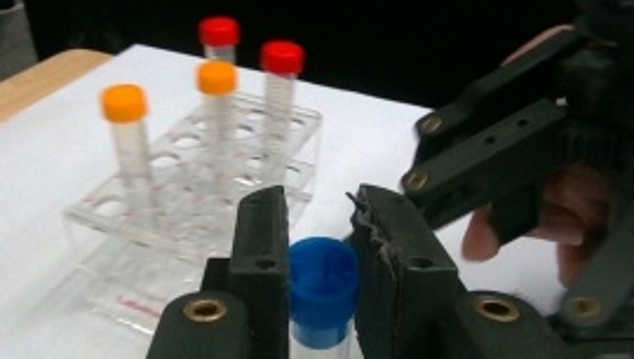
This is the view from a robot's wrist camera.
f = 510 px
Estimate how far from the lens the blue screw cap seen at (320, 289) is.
roughly 3.4 inches

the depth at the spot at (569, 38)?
roughly 6.7 inches

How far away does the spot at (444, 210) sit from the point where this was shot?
roughly 6.4 inches

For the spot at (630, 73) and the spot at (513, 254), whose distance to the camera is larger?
the spot at (513, 254)

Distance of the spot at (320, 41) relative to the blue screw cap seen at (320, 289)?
roughly 37.3 inches

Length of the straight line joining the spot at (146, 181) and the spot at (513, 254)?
roughly 9.5 inches

